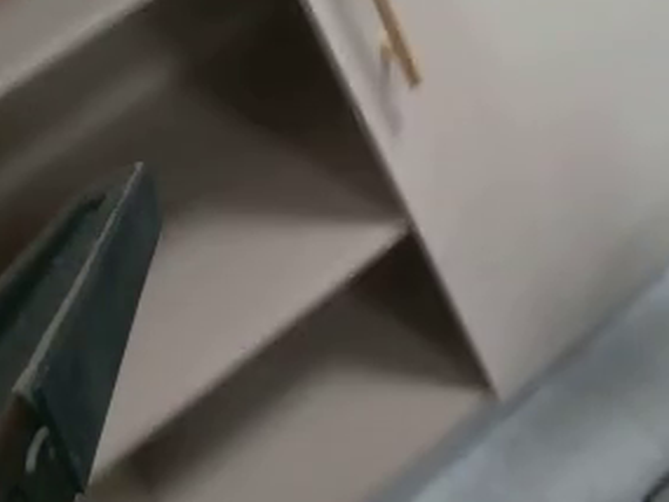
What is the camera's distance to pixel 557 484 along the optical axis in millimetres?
899

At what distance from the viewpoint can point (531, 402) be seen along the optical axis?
3.205 ft

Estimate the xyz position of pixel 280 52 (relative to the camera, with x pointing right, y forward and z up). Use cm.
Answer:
(-6.7, 94.8, 25.0)

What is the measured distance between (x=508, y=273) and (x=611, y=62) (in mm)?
230

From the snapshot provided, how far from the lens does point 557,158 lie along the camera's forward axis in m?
0.72

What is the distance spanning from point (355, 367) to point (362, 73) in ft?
1.54

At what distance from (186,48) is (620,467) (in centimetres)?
75.8

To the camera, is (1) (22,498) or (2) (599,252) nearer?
(1) (22,498)

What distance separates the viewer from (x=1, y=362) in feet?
0.28

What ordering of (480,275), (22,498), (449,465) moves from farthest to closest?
(449,465) > (480,275) > (22,498)

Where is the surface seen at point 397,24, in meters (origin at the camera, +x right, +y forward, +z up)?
(0.046, 0.544, 0.166)

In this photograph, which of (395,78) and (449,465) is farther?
(449,465)

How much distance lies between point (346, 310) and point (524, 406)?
264mm

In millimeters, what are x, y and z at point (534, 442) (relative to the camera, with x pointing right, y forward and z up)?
(250, 943, -239)

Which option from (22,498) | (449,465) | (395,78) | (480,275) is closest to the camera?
(22,498)

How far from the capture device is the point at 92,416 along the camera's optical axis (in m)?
0.10

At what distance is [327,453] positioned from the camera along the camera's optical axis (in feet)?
2.90

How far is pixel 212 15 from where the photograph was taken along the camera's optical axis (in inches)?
39.25

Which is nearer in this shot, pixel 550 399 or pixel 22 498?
pixel 22 498

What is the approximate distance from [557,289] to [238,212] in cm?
35.5

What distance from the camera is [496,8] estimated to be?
596 mm

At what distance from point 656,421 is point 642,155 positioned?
33.5 centimetres

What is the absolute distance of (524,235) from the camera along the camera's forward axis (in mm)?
749
